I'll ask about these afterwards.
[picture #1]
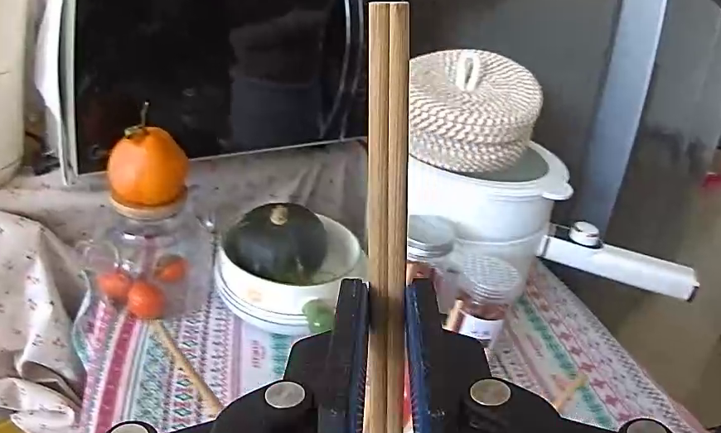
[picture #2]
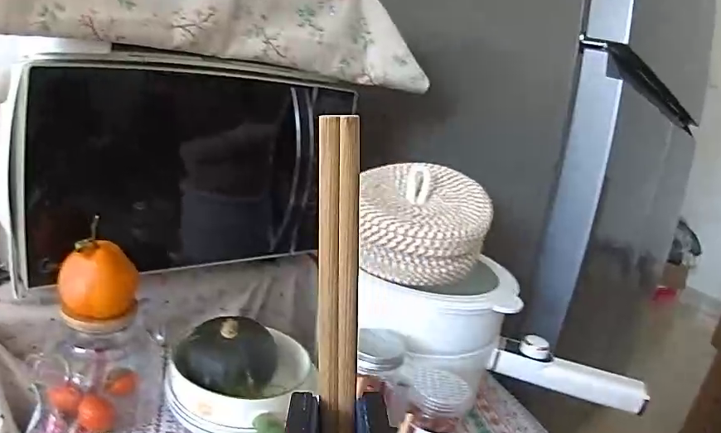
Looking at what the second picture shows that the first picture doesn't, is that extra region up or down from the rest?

up

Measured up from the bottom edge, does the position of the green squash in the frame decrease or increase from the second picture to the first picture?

increase

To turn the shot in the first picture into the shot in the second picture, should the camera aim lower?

no

